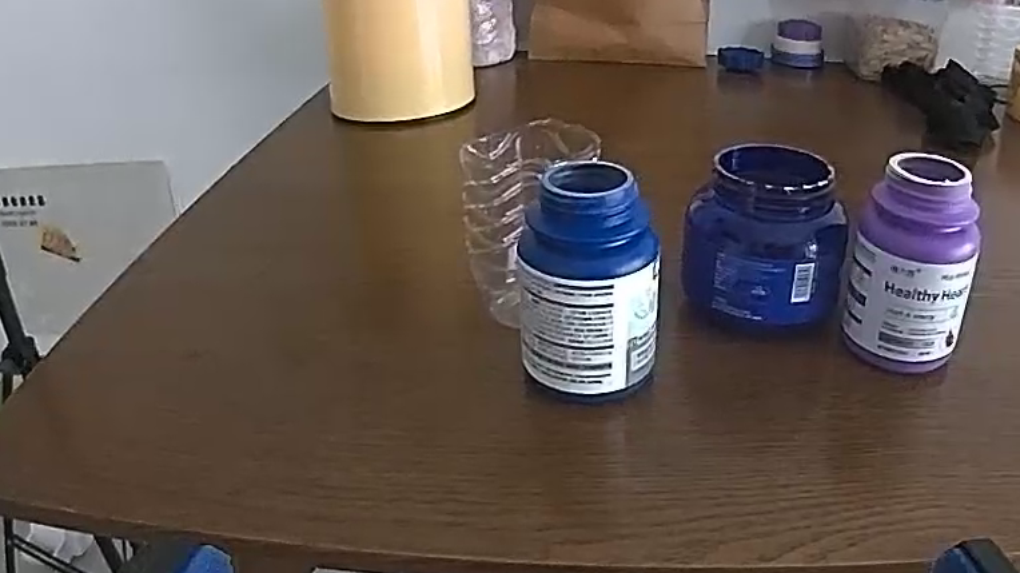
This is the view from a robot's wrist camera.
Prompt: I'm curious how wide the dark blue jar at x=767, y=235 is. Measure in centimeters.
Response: 7.9

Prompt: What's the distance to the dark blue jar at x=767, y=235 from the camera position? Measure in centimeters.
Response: 38.4

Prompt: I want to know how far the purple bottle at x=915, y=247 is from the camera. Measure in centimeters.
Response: 35.3

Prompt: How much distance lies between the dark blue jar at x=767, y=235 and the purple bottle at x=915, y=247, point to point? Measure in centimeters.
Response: 7.1

